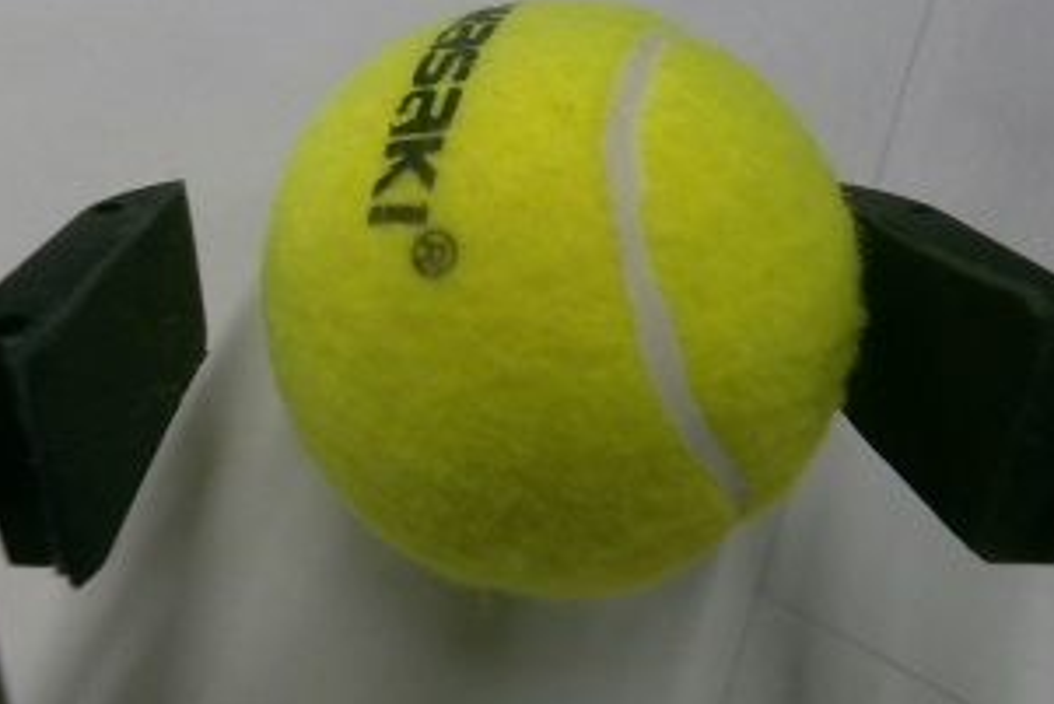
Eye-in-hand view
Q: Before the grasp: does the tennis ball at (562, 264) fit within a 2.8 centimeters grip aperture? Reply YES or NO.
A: NO
